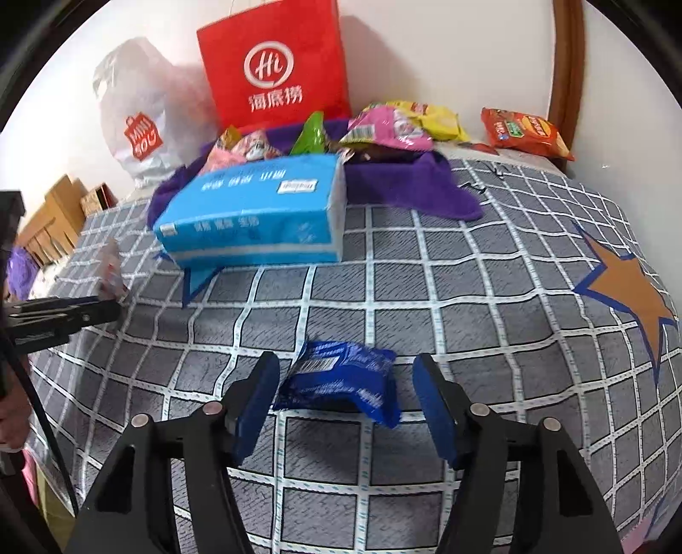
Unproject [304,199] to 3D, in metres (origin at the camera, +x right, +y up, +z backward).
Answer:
(-0.026, 0.058, -0.161)

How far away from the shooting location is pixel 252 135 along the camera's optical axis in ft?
0.972

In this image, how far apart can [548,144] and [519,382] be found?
0.479m

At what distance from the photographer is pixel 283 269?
197mm

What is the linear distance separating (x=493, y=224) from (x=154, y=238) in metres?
0.372

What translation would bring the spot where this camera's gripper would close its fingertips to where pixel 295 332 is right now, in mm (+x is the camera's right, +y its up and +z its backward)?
(-33, 10, -32)

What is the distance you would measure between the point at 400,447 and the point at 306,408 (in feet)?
0.164

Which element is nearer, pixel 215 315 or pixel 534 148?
pixel 215 315

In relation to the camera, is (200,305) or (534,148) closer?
(200,305)

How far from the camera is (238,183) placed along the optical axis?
18.3 centimetres

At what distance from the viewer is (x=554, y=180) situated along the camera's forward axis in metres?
0.265

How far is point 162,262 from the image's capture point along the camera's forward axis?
226 millimetres

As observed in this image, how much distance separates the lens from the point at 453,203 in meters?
0.217

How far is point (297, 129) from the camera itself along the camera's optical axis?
36.4 centimetres

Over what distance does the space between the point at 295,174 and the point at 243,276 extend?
8.9 centimetres

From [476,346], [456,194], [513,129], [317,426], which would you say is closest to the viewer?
[317,426]

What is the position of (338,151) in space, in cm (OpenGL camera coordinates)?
(-0.8, 15.9, -27.2)

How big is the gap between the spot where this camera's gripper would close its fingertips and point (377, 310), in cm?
4.9

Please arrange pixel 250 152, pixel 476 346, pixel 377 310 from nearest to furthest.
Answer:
pixel 476 346 < pixel 377 310 < pixel 250 152

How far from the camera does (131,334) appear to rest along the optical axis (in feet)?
0.551

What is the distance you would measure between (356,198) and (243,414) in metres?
0.217

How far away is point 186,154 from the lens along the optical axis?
14.86 inches

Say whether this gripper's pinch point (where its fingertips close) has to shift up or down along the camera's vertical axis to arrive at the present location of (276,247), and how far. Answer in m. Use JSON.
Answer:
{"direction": "up", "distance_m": 0.067}

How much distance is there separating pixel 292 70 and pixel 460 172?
0.297m

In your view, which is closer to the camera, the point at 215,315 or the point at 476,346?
the point at 476,346

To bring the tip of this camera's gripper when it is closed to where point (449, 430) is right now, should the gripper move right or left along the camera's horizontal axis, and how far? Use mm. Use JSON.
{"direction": "right", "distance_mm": 30}

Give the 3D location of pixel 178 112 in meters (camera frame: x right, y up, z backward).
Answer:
(-0.293, 0.311, -0.313)
